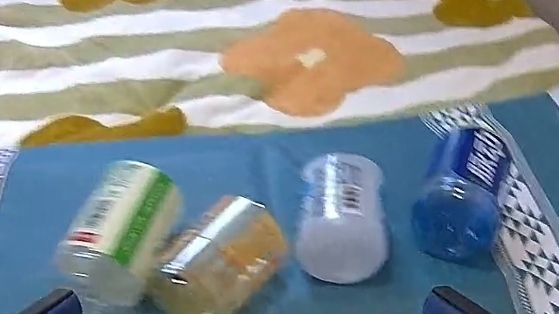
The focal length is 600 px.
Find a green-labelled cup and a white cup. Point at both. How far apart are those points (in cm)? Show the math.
Green-labelled cup: pixel (122, 234), depth ≈ 36.9 cm
White cup: pixel (338, 219), depth ≈ 37.1 cm
Gap across the image ≈ 13.7 cm
Depth gap = 37.1 - 36.9 = 0.2 cm
Distance = sqrt(gap across the image^2 + depth gap^2) = sqrt(13.7^2 + 0.2^2) = 13.7 cm
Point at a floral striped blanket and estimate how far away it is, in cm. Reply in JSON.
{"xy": [122, 32], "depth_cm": 101.5}
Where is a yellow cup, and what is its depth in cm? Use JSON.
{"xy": [221, 270], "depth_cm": 35.0}
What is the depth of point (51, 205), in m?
0.470
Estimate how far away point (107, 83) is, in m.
0.914
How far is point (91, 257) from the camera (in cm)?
35.6
